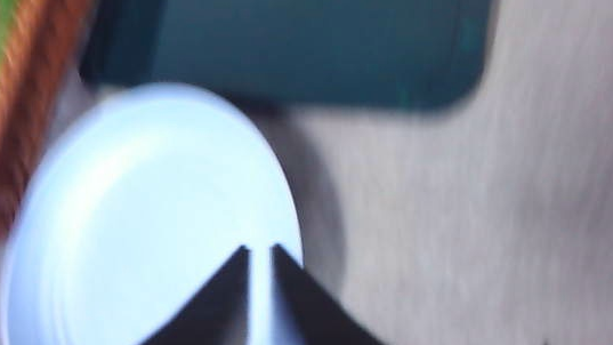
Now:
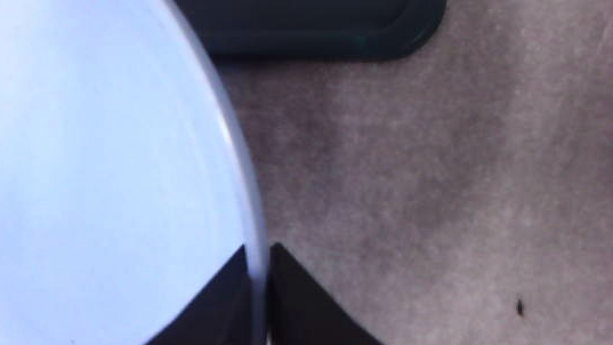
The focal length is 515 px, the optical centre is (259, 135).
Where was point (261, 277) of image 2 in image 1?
on the gripper
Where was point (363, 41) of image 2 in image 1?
[407, 100]
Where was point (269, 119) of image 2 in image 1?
[315, 164]
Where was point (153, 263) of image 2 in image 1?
hidden
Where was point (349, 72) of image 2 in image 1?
[392, 127]
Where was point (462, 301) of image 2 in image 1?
[493, 342]
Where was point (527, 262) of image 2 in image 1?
[554, 308]
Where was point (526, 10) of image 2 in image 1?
[556, 84]
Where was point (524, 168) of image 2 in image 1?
[552, 222]
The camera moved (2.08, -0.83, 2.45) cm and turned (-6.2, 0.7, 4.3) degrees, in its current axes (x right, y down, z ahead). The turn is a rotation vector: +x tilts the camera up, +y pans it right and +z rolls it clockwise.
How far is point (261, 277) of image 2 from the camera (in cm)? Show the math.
Same point in image 1: it moves with the camera, so can't triangulate
Estimated depth ≈ 10.6 cm
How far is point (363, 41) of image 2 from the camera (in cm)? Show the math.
Same point in image 1: (407, 100)
Lens distortion: small
With the camera's turn undone = (407, 100) rotated by (6.2, -0.7, -4.3) degrees = (397, 33)
Parallax in x = 397 − 363 = 34 px
Pixels from centre = 397 − 259 = 138 px
Depth = (focal length × move right − pixels from centre × move ahead) / parallax = (515 × 2.08 − 138 × 2.45) / 34 = (1071.2 − 338.1) / 34 = 733.1 / 34 = 21.6 cm
